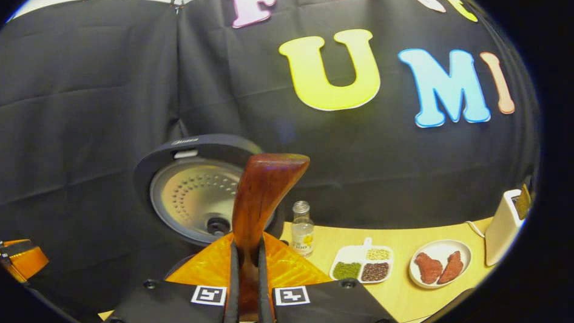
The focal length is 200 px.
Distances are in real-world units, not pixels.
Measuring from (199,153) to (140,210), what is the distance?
2.094 ft

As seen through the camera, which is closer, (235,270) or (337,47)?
(235,270)

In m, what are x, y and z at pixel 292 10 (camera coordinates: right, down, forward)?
(0.071, -0.711, 0.580)

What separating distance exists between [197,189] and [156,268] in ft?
2.40

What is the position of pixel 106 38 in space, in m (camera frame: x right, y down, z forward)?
(-0.768, -0.637, 0.389)

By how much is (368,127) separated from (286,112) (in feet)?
0.98

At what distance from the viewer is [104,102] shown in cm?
45.9

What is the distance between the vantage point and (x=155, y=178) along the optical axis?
21.0 cm

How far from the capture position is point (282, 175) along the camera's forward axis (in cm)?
9.2

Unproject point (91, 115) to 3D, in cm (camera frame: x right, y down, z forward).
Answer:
(-70.4, -18.6, 41.2)

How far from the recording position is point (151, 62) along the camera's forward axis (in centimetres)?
63.3

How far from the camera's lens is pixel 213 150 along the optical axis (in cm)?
20.5

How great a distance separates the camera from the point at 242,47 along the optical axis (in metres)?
0.66

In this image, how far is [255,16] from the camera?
62.0 cm

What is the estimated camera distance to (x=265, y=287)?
7.3 centimetres

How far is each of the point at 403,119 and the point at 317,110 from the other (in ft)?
1.06

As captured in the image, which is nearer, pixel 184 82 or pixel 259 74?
pixel 259 74

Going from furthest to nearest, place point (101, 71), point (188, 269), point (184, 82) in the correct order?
point (184, 82) > point (101, 71) > point (188, 269)

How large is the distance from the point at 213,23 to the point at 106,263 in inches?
51.76

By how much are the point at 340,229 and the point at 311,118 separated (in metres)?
0.45

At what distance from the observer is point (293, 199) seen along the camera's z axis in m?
0.75

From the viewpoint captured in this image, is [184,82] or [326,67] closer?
[326,67]

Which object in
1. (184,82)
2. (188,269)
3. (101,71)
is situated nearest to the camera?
(188,269)
